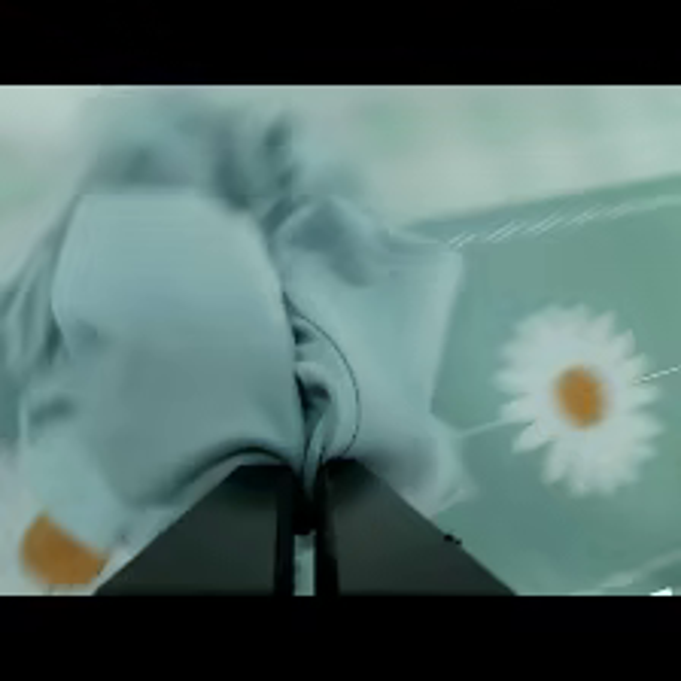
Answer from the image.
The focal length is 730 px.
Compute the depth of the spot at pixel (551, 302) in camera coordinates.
Approximately 45.6 cm

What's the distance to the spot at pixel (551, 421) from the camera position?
Approximately 43.8 cm

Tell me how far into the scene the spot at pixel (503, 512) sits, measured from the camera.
Approximately 41.3 cm

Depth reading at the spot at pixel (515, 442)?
Approximately 42.4 cm

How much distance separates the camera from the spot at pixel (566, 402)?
Approximately 44.5 cm

